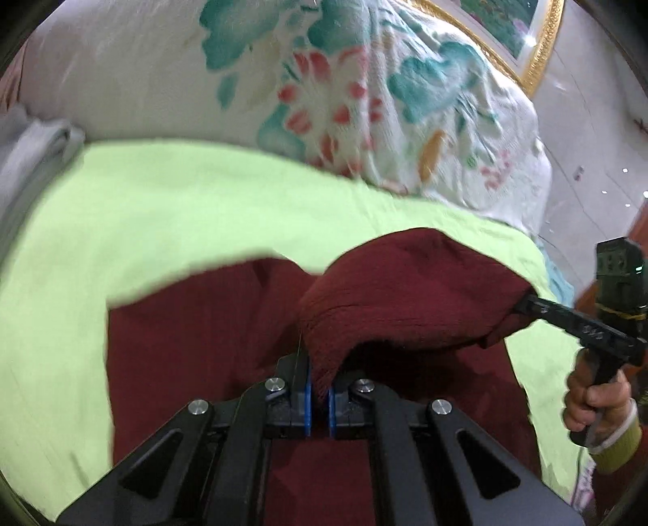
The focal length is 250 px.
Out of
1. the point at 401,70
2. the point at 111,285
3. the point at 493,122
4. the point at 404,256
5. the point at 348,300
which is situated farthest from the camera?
the point at 493,122

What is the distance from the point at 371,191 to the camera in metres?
0.43

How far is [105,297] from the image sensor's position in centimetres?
17.1

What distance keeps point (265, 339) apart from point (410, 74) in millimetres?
466

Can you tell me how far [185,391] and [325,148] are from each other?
0.40 m

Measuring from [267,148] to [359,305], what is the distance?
362 millimetres

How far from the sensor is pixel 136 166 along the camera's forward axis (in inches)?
10.44

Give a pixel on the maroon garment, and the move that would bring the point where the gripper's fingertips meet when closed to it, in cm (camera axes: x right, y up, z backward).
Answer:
(405, 300), offset (3.9, 2.2, 2.5)

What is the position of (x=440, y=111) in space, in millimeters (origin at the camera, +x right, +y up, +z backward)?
(240, 314, -376)

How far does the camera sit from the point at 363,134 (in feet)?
1.21

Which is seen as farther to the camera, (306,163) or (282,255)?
(306,163)

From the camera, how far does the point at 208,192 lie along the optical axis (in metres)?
0.29

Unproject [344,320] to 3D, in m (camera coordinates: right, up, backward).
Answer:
(0.009, -0.018, -0.090)

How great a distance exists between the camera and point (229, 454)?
0.145 ft

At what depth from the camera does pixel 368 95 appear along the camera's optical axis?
0.32 metres

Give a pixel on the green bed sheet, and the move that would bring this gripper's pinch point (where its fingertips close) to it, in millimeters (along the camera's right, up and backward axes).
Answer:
[182,219], offset (-156, 94, -123)

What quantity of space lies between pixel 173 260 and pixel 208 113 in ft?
0.81

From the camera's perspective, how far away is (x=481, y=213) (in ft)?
1.80

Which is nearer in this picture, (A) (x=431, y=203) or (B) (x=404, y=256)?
(B) (x=404, y=256)
